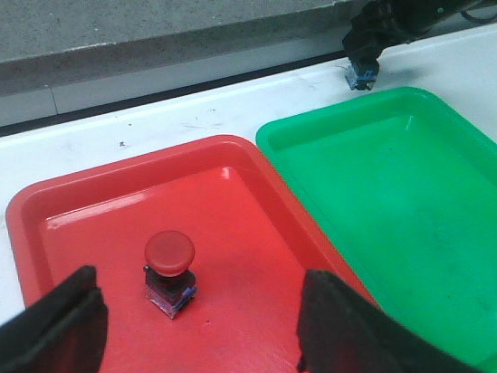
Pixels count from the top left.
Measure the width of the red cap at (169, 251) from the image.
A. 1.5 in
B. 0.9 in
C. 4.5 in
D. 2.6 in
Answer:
A
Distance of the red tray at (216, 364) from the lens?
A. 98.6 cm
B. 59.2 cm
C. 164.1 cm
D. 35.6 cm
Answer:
D
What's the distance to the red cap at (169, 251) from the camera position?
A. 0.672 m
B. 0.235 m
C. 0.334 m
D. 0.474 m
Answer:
C
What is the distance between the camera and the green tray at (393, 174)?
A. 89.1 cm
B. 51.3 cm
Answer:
B
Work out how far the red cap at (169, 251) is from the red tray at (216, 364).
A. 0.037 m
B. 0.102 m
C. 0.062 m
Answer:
B
